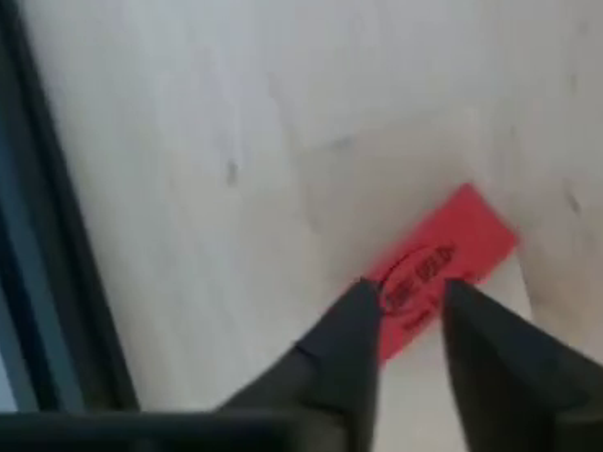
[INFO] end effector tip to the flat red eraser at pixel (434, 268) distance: 1.8 cm
